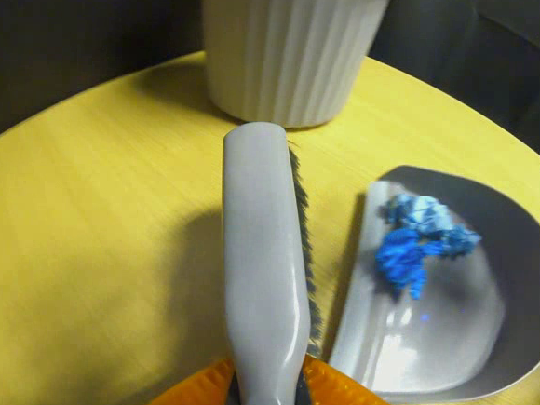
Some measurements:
Question: I want to know how far the grey broom at x=263, y=256 is from the camera. In mm, please. No need to be exact.
Answer: ~115 mm

Question: I want to know how far pixel x=109, y=357 is from the camera. In mm, please. No need to be exact.
Answer: ~140 mm

Question: I want to know how far pixel x=257, y=371 is from the camera. In mm, please. No need to be exact.
Answer: ~92 mm

Question: I want to know how far pixel x=120, y=308 is from the camera. In mm, please. No need to be exact.
Answer: ~161 mm

